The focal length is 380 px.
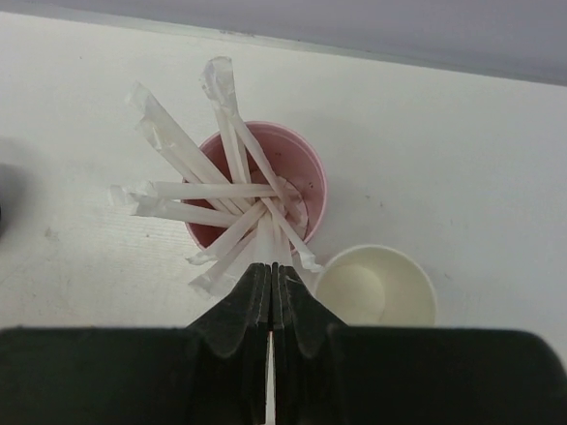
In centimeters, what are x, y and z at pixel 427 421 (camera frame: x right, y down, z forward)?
(1.1, 1.5, 2.8)

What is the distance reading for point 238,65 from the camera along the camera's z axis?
0.445 m

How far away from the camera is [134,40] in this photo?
44.4cm

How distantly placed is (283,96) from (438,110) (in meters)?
0.183

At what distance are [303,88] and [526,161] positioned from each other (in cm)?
27.2

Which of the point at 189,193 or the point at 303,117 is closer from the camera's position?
the point at 189,193

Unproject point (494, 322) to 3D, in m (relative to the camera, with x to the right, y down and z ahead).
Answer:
(0.227, 0.118, 0.414)

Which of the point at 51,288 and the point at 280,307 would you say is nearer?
the point at 280,307

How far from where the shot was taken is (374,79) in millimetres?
447

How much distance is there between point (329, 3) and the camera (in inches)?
15.88

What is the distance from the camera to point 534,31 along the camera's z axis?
1.330 ft

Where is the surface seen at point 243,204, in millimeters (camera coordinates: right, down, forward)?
(-32, -6, 303)

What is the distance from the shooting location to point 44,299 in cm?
39.9

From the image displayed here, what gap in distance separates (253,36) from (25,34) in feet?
0.900

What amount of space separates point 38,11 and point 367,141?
0.428 m

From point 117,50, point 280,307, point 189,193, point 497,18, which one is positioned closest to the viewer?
point 280,307

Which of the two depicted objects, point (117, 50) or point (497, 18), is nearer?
point (497, 18)

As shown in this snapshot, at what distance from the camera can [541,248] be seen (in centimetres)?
42.8

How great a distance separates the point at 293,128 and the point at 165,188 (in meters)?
0.229

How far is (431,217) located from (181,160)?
0.966 feet

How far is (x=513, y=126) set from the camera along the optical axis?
1.468 ft

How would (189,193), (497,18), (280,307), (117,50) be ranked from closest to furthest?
(280,307), (189,193), (497,18), (117,50)

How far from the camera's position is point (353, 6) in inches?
15.88
